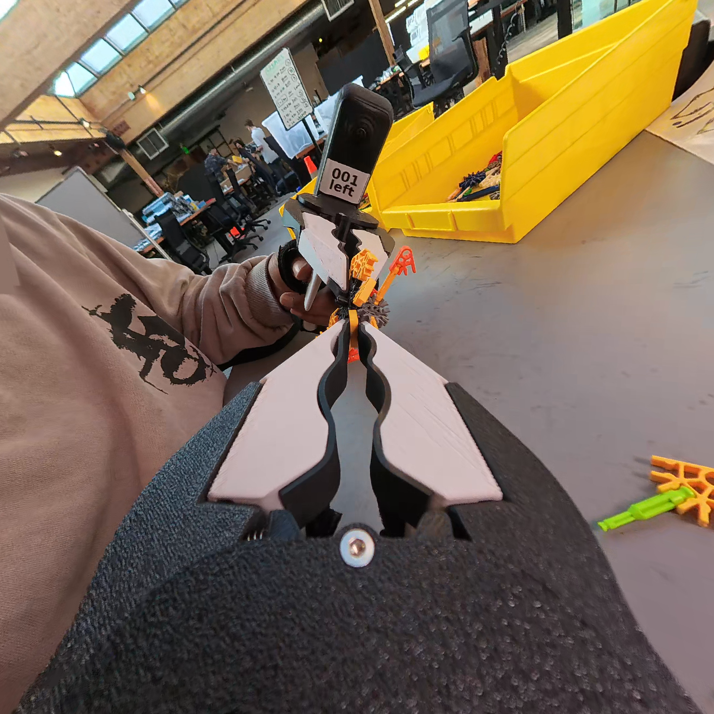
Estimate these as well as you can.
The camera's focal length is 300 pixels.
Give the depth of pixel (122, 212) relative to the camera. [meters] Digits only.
2.459

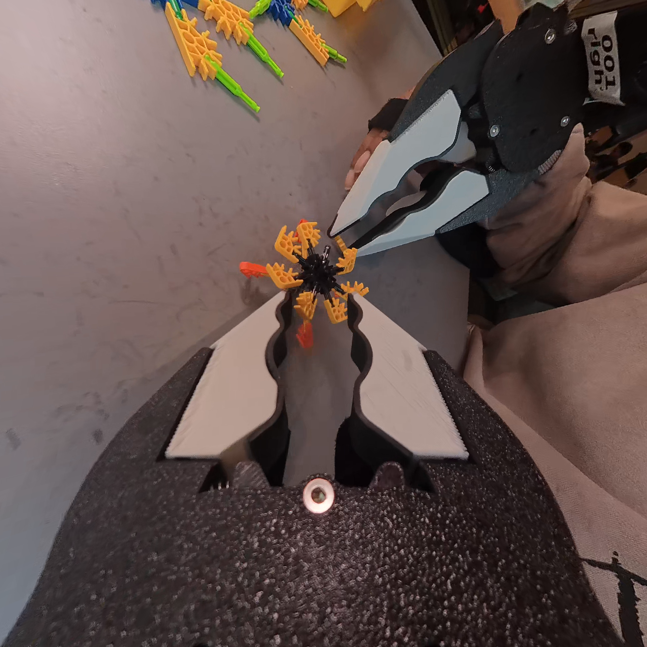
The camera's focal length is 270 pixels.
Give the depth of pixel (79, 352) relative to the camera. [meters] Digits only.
0.103

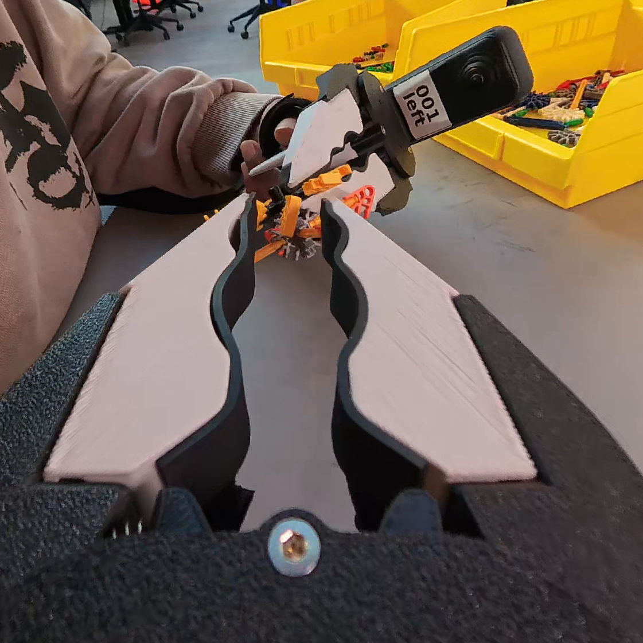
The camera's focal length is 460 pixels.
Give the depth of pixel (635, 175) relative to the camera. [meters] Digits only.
0.365

